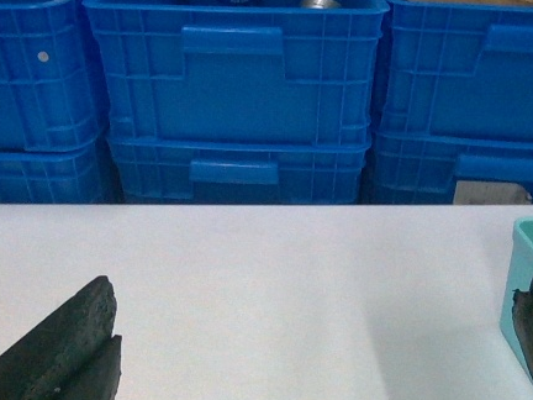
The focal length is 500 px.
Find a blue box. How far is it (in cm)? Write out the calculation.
Pixel: (269, 72)
Endpoints: (101, 48), (375, 48)
Size in the image = 375 - 101 = 274 px
Real size ~ 29.1 cm
Depth = focal length * real size / size in the image = 500 * 29.1 / 274 = 53.1 cm
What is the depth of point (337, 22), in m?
0.51
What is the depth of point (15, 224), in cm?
53.6
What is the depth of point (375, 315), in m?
0.43
